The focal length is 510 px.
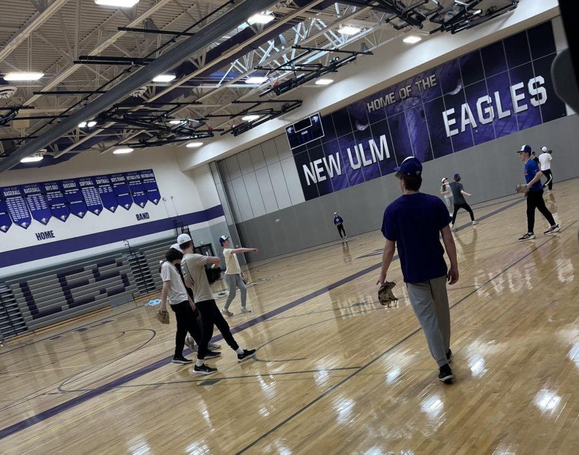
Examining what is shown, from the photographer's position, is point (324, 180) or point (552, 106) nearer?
point (552, 106)

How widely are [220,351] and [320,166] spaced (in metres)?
21.7

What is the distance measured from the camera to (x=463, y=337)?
5.39 metres

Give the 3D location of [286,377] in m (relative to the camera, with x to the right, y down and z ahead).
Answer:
(-0.03, 1.71, 5.83)

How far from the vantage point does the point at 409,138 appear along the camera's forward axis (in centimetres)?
2538

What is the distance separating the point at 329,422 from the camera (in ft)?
13.8

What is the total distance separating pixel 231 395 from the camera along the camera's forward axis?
577 centimetres

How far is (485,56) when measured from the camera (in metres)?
22.6

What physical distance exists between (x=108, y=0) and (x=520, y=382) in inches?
427

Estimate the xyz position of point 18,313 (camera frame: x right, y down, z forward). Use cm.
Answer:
(-1224, 389, 2320)

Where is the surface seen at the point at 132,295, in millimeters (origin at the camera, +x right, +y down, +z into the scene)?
(-8198, 3552, 26828)

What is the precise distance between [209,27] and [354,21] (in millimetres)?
6499

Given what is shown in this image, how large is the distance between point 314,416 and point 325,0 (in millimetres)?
13702

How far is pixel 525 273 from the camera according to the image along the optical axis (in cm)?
749

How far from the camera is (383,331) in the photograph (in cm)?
655

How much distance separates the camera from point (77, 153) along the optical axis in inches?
1046

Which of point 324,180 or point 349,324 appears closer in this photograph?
point 349,324

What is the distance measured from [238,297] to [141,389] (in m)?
8.15

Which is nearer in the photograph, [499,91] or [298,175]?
[499,91]

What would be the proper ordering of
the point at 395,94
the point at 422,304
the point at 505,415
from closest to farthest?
the point at 505,415, the point at 422,304, the point at 395,94

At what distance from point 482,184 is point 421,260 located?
2067cm

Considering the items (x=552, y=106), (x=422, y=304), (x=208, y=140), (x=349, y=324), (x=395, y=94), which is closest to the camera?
(x=422, y=304)

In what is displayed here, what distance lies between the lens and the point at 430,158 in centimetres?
2484
